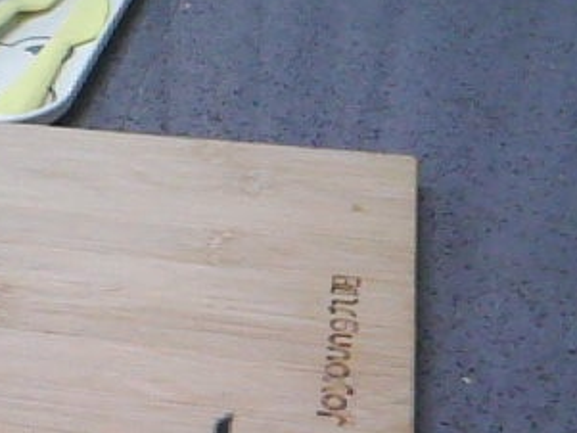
Prompt: Judging by depth only, is the spot at (470, 33) nearer to the viewer than the spot at (438, 403)?
Response: no

Prompt: Judging by depth only, is the spot at (319, 58) nearer to the viewer than the spot at (71, 230)?
Response: no

Prompt: Judging by depth only, is the spot at (303, 196) nearer to the viewer than the spot at (276, 320)?
Response: no

